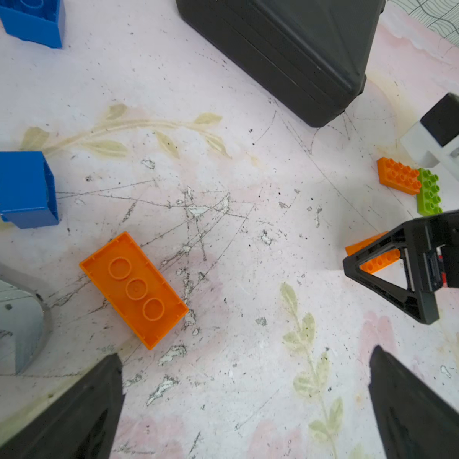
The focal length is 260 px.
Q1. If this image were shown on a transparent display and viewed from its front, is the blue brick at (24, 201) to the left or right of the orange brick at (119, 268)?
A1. left

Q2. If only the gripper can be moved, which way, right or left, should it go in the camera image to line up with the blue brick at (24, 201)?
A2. left

